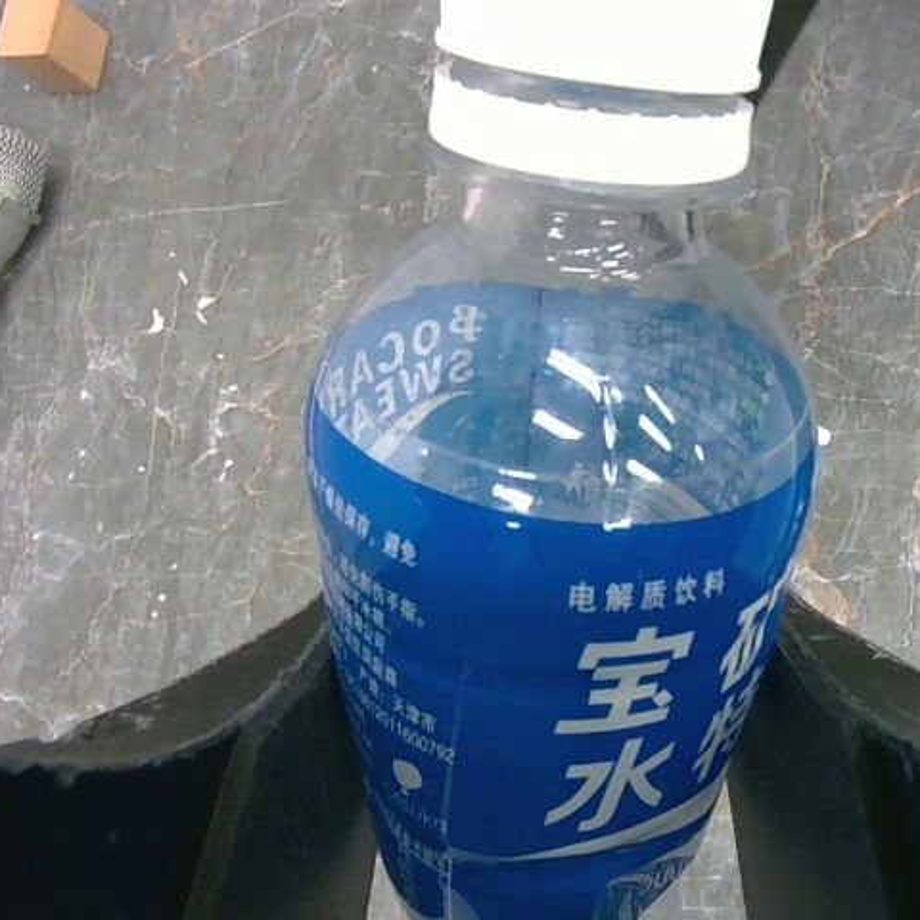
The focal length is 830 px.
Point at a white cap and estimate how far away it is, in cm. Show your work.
Location: (669, 46)
Opposite edges: (439, 46), (759, 46)
Size in the image = 759 − 439 = 320 px
Physical size ≈ 3.0 cm
Distance from the camera = focal length × physical size ÷ size in the image = 830 × 3.0 ÷ 320 = 7.8 cm
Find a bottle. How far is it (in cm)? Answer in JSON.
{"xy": [562, 411], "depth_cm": 7.4}
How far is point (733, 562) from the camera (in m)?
0.080
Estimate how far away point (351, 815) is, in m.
0.106
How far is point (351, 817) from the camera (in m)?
0.106
